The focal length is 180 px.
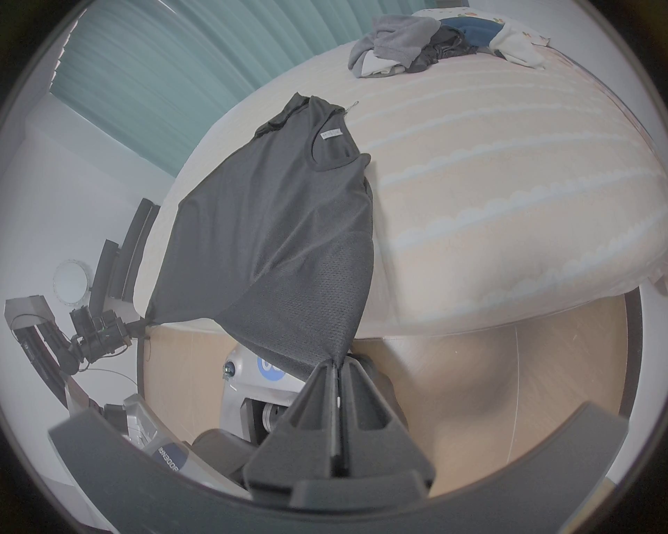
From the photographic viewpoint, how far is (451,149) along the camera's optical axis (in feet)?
0.524

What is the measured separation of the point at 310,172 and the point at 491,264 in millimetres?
228

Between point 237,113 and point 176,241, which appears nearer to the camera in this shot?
point 176,241

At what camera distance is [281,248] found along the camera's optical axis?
0.652ft

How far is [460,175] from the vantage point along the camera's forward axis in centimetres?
14.7

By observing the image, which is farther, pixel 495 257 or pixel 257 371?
pixel 257 371

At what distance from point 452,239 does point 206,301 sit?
361 millimetres

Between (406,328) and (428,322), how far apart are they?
0.020 meters

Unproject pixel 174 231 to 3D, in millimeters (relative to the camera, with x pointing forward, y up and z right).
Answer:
(451, 113, -505)

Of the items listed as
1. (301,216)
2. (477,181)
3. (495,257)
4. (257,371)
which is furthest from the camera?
(257,371)

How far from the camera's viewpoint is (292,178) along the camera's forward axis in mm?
237

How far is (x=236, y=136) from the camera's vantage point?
498 mm

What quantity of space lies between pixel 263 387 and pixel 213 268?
11.24 inches

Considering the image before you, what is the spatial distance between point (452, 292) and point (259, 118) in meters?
0.702

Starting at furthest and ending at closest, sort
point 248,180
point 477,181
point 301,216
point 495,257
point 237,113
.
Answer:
point 237,113 > point 248,180 > point 301,216 > point 477,181 > point 495,257

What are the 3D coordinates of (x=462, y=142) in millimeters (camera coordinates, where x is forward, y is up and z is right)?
(156, 146, 150)

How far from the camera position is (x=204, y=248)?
314 millimetres

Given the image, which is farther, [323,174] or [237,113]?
[237,113]

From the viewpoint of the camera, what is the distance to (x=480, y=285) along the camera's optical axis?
0.396 feet

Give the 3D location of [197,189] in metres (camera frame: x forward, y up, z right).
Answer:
(0.457, 0.243, -0.428)

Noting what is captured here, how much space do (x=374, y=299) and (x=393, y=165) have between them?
15.5 cm

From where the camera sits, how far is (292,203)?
0.707ft

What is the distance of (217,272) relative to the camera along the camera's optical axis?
0.270 m
